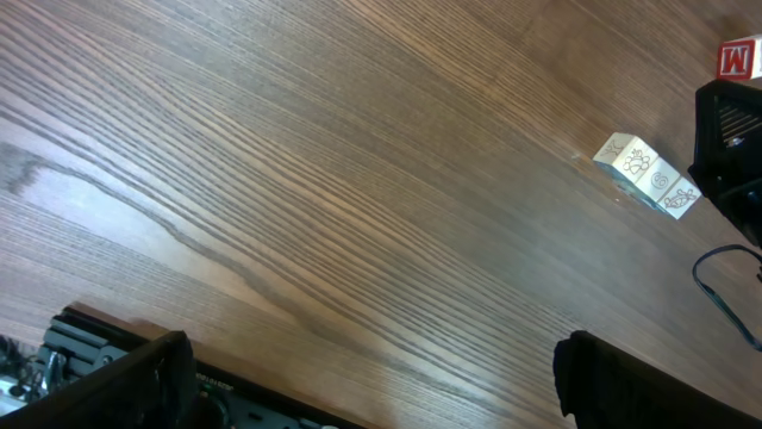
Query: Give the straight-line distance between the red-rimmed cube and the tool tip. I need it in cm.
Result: roughly 40.0 cm
